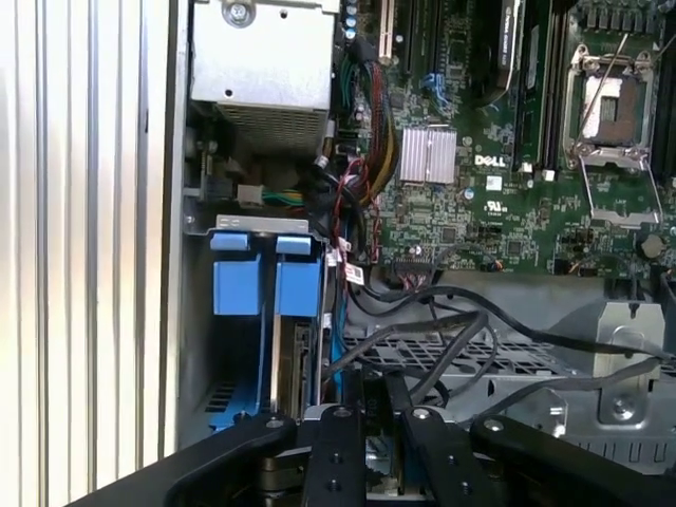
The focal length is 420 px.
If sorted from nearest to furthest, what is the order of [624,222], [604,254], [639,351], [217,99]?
[217,99] < [639,351] < [624,222] < [604,254]

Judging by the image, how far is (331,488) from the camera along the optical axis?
0.081 m

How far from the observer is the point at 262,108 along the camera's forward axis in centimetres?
19.1

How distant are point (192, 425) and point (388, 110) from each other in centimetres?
22.0

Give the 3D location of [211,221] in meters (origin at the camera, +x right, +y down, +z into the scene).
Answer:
(-0.065, -0.020, 0.216)

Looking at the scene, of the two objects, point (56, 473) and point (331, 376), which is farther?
point (56, 473)

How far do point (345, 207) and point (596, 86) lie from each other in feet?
0.804

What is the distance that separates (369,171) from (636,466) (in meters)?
0.278

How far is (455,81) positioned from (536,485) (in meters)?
0.318

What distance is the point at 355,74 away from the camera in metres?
0.304

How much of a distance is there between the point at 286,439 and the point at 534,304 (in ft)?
1.090

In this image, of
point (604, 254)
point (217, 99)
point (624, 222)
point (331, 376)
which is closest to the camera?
point (217, 99)

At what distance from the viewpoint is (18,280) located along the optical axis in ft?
1.080

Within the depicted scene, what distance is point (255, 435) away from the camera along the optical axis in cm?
10.1

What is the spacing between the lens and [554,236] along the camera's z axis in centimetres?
35.8

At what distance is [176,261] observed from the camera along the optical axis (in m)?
0.188

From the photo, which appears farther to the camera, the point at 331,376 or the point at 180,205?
the point at 331,376

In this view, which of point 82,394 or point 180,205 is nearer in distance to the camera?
point 180,205

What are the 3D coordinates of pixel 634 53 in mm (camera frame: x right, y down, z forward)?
(250, -173, 348)

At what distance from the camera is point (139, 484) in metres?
0.081

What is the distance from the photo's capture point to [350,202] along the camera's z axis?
0.911ft

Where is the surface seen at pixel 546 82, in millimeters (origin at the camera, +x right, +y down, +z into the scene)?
(164, -138, 324)

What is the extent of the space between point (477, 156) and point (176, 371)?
27.8 cm
